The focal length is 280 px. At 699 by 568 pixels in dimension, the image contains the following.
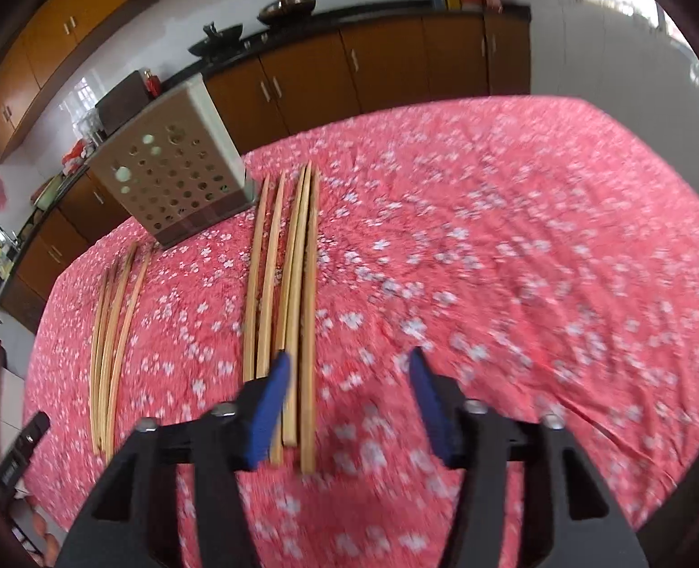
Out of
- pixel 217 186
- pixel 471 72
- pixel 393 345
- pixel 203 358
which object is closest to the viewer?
pixel 393 345

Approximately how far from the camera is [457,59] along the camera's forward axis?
1.010 meters

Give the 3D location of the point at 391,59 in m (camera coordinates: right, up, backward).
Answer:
(0.197, 1.068, -0.993)

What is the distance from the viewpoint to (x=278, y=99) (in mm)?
1054

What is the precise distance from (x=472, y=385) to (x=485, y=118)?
0.324 metres

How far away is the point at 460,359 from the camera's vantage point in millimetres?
133

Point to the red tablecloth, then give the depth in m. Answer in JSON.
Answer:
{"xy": [486, 244], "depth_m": 0.169}

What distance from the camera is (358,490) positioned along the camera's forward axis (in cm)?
10.8

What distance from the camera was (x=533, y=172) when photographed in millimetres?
203

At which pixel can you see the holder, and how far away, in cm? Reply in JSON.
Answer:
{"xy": [171, 172], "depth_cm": 20.2}

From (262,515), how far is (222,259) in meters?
0.198

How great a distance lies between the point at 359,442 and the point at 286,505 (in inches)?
2.13

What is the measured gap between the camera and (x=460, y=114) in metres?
0.293

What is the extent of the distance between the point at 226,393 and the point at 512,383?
0.163 metres

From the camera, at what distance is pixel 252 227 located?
238mm

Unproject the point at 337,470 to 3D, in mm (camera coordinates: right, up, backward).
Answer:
(-6, -92, -115)

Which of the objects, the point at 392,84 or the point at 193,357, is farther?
the point at 392,84

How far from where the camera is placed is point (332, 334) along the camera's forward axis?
0.523 feet

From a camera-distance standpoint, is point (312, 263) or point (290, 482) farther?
point (312, 263)
